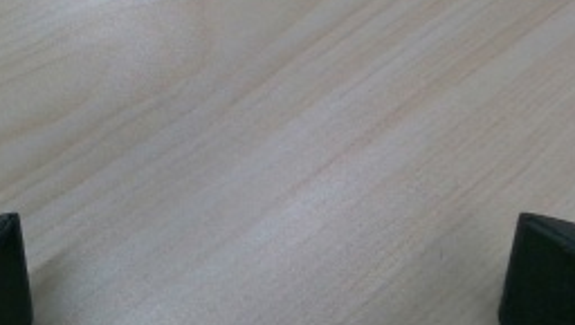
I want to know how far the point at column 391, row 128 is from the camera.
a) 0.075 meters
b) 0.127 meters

b

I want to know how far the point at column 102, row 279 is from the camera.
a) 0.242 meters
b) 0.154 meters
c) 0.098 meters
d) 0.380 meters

c

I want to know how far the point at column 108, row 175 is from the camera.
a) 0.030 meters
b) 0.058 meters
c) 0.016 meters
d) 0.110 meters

d

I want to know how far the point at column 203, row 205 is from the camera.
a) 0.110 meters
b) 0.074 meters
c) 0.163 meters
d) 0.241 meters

a

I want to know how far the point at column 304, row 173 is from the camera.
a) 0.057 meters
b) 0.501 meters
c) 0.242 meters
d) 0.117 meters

d

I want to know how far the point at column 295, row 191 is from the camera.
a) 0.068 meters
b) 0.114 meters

b

